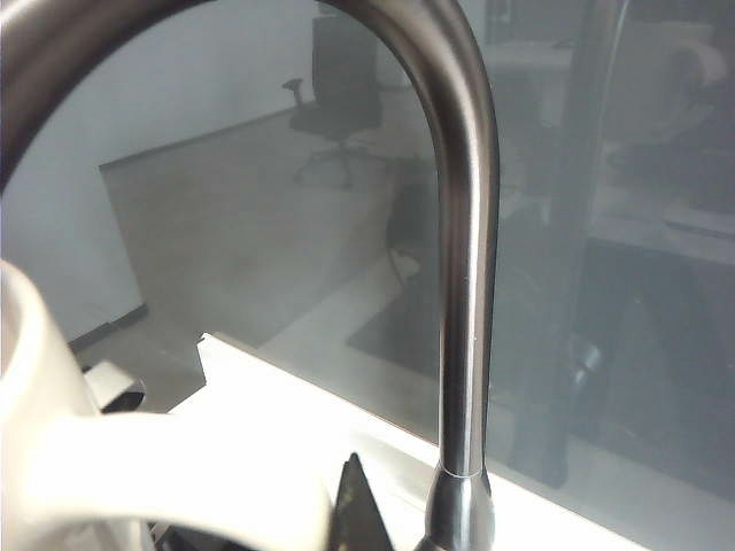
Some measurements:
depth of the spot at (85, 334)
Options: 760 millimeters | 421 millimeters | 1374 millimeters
760 millimeters
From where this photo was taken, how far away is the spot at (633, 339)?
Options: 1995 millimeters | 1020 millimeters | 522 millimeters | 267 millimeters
267 millimeters
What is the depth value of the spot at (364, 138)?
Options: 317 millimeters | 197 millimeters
317 millimeters
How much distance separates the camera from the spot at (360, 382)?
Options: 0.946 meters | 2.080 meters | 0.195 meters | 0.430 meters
0.430 meters
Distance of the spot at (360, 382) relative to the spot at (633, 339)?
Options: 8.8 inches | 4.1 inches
8.8 inches
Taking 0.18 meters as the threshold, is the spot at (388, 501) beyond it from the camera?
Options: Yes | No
Yes
